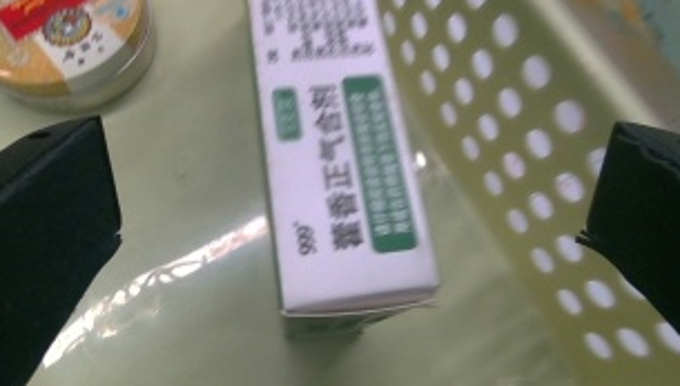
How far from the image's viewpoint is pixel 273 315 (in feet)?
0.56

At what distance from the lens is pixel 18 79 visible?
0.550 ft

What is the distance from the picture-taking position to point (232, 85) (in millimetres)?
199

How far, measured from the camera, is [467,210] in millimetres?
188

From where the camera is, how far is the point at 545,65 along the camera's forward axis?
0.13 metres

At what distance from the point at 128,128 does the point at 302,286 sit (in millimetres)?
137

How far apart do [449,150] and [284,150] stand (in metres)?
0.11

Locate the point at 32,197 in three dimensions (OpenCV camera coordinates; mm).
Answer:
(-41, 1, 63)

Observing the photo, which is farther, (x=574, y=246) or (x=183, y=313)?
(x=183, y=313)

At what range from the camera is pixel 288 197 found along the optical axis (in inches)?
3.48

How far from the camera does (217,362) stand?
0.16 metres

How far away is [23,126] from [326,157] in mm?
157

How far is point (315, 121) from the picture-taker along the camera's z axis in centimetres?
9.4

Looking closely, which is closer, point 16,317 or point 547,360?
point 16,317

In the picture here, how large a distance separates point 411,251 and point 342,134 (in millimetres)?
26

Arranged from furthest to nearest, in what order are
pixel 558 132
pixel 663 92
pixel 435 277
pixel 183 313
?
pixel 663 92
pixel 183 313
pixel 558 132
pixel 435 277

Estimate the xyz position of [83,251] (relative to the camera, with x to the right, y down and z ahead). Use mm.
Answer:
(-39, 9, 72)

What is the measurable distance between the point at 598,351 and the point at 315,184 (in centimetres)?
11.7

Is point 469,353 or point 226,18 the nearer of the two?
point 469,353

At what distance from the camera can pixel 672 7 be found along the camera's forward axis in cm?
17.3

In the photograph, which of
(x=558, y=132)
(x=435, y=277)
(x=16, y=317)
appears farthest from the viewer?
(x=558, y=132)

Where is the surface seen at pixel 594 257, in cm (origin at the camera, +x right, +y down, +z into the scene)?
(7.0, 1.8, 13.6)

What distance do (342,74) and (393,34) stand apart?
0.10 m
